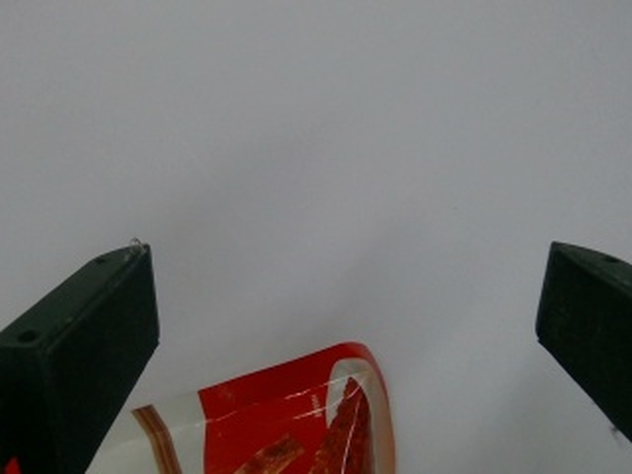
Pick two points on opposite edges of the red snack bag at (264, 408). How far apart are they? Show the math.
Physical size: about 8.1 cm
Edge pixels: (143, 408), (388, 408)
Size in pixels = 388 - 143 = 245 px
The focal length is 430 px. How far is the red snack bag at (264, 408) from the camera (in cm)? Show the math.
Distance = focal length * physical size / size in pixels = 430 * 8.1 / 245 = 14.2 cm
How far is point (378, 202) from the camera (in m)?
0.193
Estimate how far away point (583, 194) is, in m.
0.187
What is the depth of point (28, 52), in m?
0.269
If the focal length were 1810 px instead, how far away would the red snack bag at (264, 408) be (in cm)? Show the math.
Distance = focal length * physical size / size in pixels = 1810 * 8.1 / 245 = 59.8 cm
